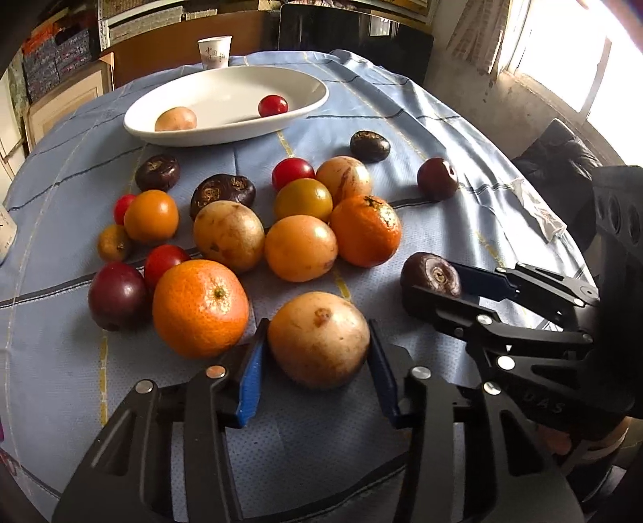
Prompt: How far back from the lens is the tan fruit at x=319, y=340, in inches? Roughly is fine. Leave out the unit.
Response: 4

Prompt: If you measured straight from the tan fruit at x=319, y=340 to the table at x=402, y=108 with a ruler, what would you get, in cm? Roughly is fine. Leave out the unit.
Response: 36

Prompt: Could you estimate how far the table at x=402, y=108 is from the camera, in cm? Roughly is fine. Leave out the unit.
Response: 30

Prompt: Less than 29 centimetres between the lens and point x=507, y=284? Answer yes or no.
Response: yes

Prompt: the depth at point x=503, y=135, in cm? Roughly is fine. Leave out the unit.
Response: 97

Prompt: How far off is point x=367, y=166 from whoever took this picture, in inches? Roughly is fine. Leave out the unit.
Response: 9

